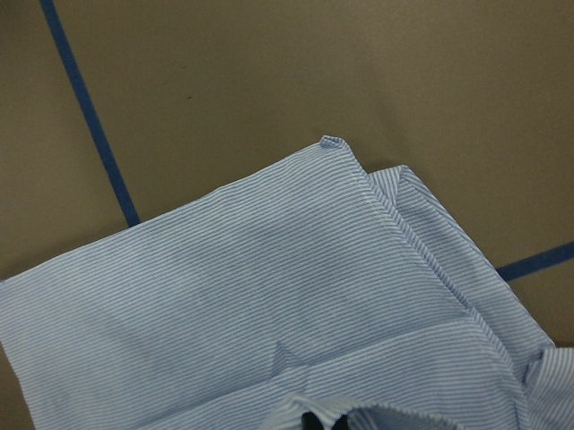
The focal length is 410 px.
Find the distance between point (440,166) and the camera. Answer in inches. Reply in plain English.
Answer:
Measured from the camera, point (440,166) is 10 inches away.
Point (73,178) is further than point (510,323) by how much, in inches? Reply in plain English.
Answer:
In this image, point (73,178) is behind point (510,323) by roughly 2 inches.
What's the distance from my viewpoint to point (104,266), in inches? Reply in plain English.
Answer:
The distance between the lens and point (104,266) is 11 inches.
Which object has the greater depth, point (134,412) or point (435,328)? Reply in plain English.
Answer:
In terms of distance to the camera, between point (134,412) and point (435,328) the larger belongs to point (134,412).
